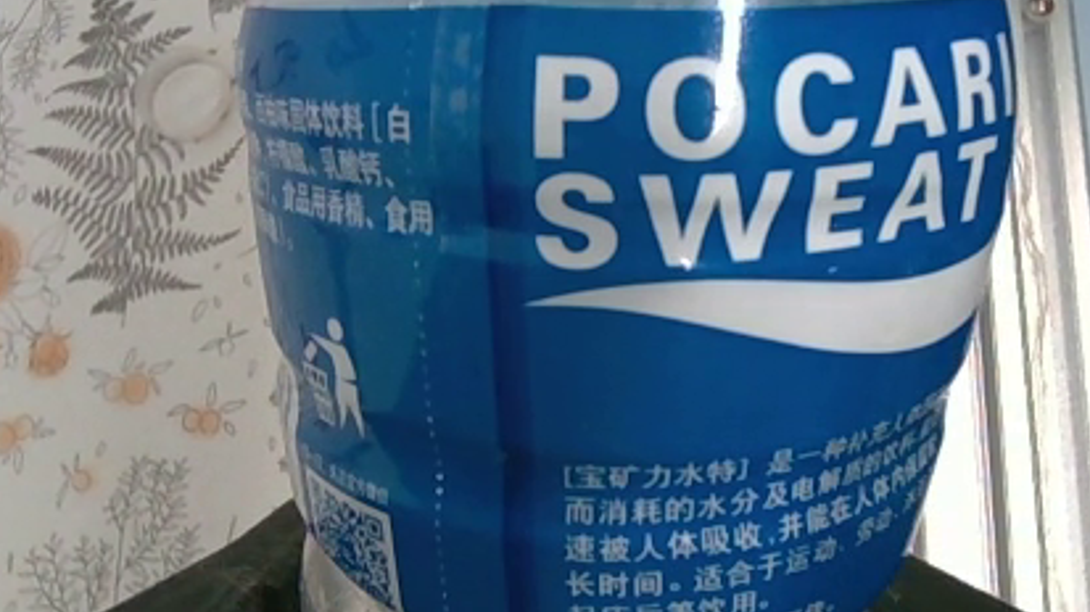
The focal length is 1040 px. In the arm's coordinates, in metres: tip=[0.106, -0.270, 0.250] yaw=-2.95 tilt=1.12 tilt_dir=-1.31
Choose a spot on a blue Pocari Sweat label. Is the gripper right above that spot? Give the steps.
Blue Pocari Sweat label: at (626, 280)
Going straight down, the gripper lands at: (576, 491)
Gap right in the picture ≈ 0.016 m
Gap up in the picture ≈ 0.002 m
Picture right, in the arm's axes = (cos(yaw), sin(yaw)) = (cos(-2.95), sin(-2.95)) = (-0.982, -0.190)
Picture up, in the arm's axes = (-sin(yaw), cos(yaw)) = (0.190, -0.982)
Move = gap right × picture right + gap up × picture up = 0.016 × (-0.982, -0.190) + 0.002 × (0.190, -0.982) = (-0.015, -0.005) m
Target = tip + move = (0.106, -0.270) + (-0.015, -0.005) = (0.091, -0.275) m
Length of the move = √((-0.015)² + (-0.005)²) = 0.016 m
Lined up (within 0.02 m)? 0.016 < 0.02, so yes
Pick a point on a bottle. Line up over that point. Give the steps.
Bottle: at (626, 67)
Going straight down, the gripper lands at: (576, 491)
Gap right in the picture ≈ 0.017 m
Gap up in the picture ≈ 0.013 m
Picture right, in the arm's axes = (cos(yaw), sin(yaw)) = (cos(-2.95), sin(-2.95)) = (-0.982, -0.190)
Picture up, in the arm's axes = (-sin(yaw), cos(yaw)) = (0.190, -0.982)
Move = gap right × picture right + gap up × picture up = 0.017 × (-0.982, -0.190) + 0.013 × (0.190, -0.982) = (-0.014, -0.016) m
Target = tip + move = (0.106, -0.270) + (-0.014, -0.016) = (0.092, -0.286) m
Length of the move = √((-0.014)² + (-0.016)²) = 0.021 m
Already lined up (within 0.02 m)? 0.021 ≥ 0.02, so no
